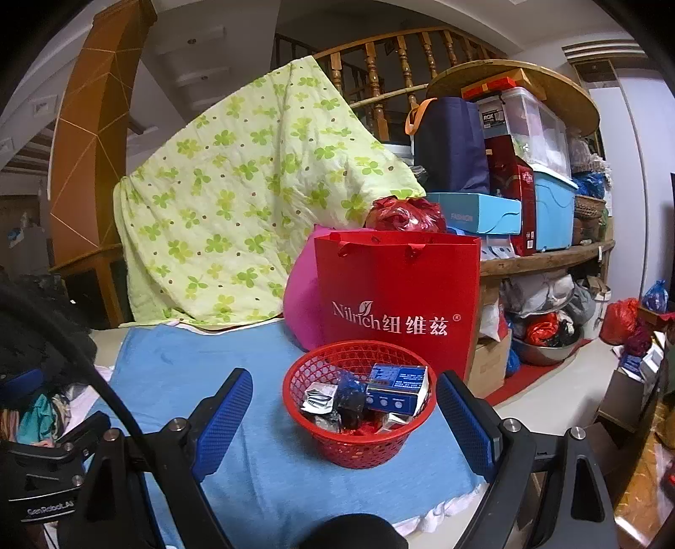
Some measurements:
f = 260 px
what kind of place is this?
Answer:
it's a cluttered indoor room with shelves piled full of boxes and bags.
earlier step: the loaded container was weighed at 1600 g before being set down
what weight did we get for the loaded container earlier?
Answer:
1600 g
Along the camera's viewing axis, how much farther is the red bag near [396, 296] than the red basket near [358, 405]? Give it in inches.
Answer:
About 3.7 in
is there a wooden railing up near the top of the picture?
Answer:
yes, there is
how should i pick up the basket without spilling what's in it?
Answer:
grip it firmly by the rim and keep it level as you lift, since it's open on top with loose items inside.
